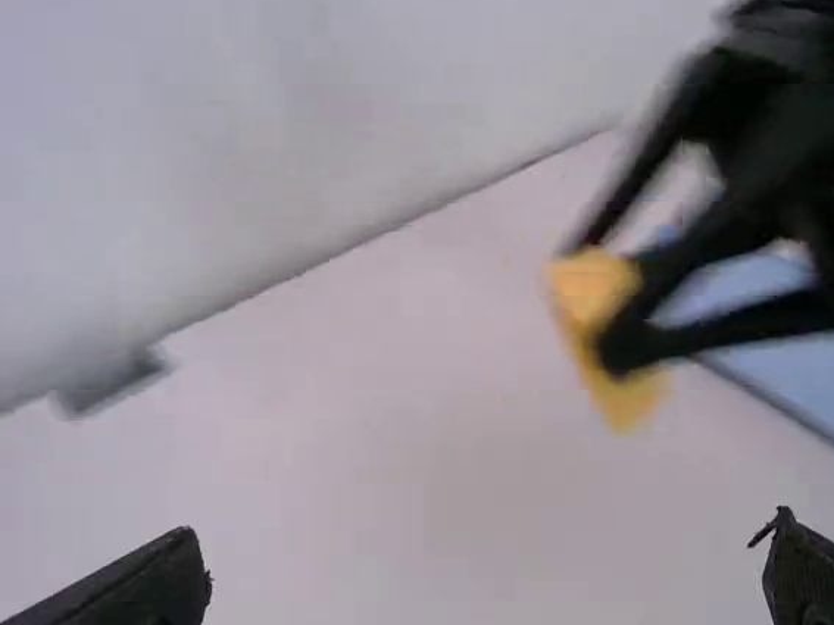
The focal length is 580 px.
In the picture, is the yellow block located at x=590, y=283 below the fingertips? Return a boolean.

False

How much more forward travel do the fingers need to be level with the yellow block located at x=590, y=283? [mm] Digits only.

85

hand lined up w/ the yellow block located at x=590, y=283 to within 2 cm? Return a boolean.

False

